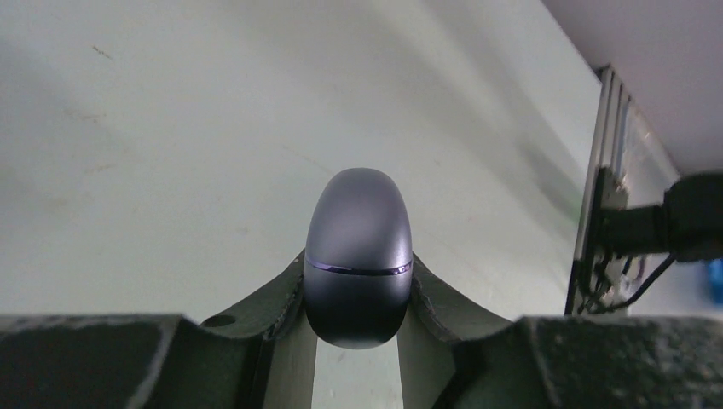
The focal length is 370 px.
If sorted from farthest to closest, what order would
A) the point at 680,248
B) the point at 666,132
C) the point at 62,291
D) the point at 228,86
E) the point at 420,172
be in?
the point at 666,132, the point at 680,248, the point at 420,172, the point at 228,86, the point at 62,291

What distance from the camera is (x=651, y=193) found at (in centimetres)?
60.9

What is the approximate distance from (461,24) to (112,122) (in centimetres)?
35.5

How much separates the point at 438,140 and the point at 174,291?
0.251 m

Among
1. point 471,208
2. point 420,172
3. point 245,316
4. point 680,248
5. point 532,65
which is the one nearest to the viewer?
point 245,316

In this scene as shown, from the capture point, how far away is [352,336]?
0.302ft

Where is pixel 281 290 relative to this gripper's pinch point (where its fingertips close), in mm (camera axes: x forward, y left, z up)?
(-56, 19, -3)

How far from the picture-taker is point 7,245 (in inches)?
6.59

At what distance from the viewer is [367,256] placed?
0.092 meters

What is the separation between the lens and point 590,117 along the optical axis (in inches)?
21.32

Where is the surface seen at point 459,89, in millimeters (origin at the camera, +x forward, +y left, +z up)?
(379, -99, 119)

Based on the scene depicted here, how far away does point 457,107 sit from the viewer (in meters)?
0.371

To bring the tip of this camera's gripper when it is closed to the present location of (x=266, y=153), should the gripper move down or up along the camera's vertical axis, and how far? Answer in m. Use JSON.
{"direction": "up", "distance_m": 0.053}

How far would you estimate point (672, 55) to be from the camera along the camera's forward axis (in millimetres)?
568

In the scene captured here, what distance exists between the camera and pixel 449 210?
0.336 metres

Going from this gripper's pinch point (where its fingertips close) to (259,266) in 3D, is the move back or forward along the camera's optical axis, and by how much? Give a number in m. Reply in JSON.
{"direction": "forward", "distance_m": 0.081}

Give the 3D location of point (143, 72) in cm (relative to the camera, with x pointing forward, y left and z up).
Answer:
(21.4, 13.0, 7.8)

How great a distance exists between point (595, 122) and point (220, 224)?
564 millimetres

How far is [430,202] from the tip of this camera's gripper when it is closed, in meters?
0.186

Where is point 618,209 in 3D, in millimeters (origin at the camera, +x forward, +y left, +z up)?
(472, -330, -6)

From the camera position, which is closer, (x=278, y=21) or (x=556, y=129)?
(x=278, y=21)

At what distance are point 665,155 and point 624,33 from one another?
262mm

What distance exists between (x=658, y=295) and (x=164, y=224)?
2.195 ft

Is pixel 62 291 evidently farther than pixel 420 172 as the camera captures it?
No

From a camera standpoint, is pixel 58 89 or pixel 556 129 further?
pixel 556 129

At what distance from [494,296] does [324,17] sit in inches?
11.43

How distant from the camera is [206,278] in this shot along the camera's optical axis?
0.212 meters
